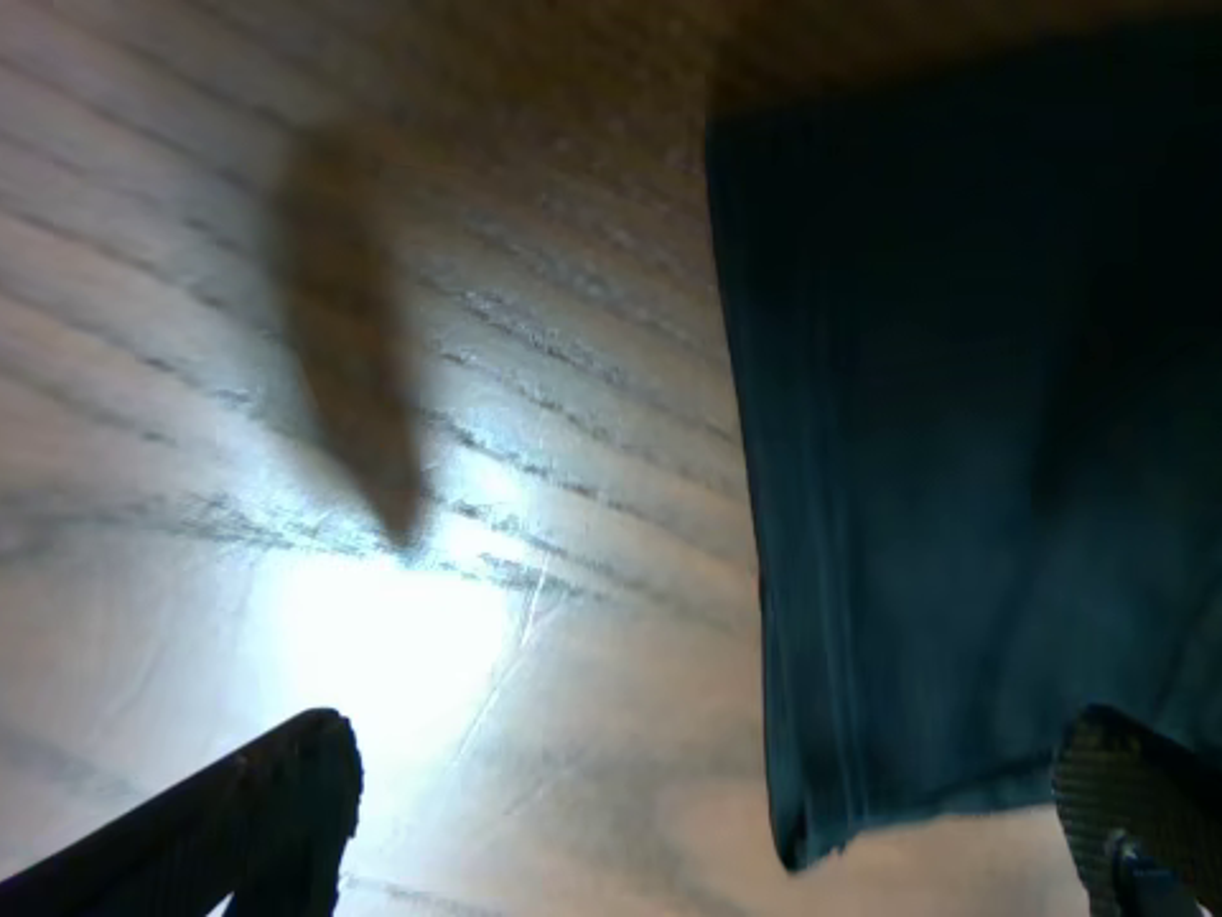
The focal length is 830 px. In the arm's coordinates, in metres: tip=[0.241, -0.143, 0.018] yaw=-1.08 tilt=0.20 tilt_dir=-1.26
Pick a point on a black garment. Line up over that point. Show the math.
Black garment: pixel (1121, 263)
Going straight down, the gripper lands at: (665, 590)
Gap right in the image ≈ 0.061 m
Gap up in the image ≈ 0.047 m
Image right, in the arm's axes = (cos(yaw), sin(yaw)) = (cos(-1.08), sin(-1.08)) = (0.471, -0.882)
Image up, in the arm's axes = (-sin(yaw), cos(yaw)) = (0.882, 0.471)
Move = gap right × image right + gap up × image up = 0.061 × (0.471, -0.882) + 0.047 × (0.882, 0.471) = (0.070, -0.032) m
Goal = tip + move = (0.241, -0.143) + (0.070, -0.032) = (0.311, -0.175) m
Length of the move = √(0.070² + (-0.032)²) = 0.077 m
Lined up to begin with (within 0.02 m)? 0.077 ≥ 0.02, so no
